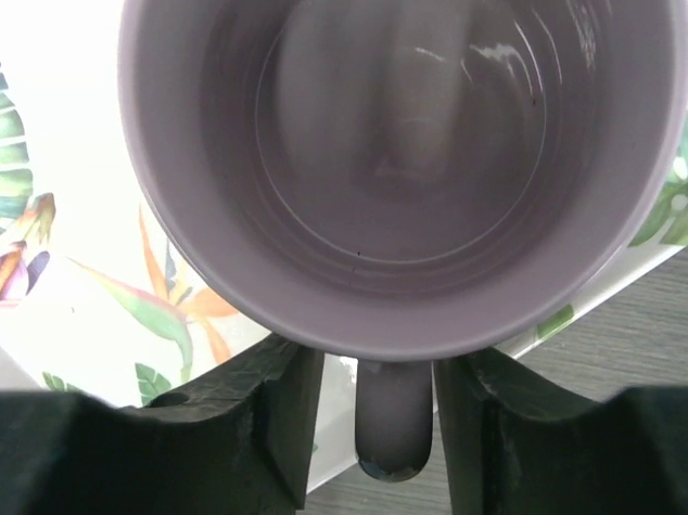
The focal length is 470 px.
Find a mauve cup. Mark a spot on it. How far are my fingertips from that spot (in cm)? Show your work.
Where the fingertips would meet: at (376, 317), depth ≈ 14.9 cm
Mauve cup: at (403, 149), depth ≈ 14.9 cm
Ahead = object depth - fingertip depth = 14.9 - 14.9 = 0.0 cm
Right of the fingertips ≈ 0.8 cm
Down from the fingertips ≈ -5.3 cm
Distance = √(ahead² + right² + down²) = √(0.0² + 0.8² + (-5.3)²) = 5.4 cm
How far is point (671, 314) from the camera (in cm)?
17.2
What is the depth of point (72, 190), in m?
0.167
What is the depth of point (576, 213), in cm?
9.0
